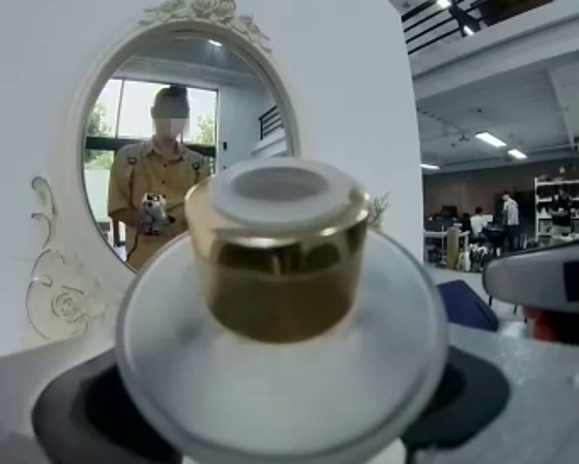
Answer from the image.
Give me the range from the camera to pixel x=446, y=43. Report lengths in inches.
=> 89.3
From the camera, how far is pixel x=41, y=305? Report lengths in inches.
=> 13.2
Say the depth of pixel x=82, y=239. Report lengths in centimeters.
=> 36.8
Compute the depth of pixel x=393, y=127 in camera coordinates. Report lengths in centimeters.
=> 83.9
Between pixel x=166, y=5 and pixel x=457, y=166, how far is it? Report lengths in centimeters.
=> 630.3
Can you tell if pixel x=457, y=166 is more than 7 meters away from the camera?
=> no
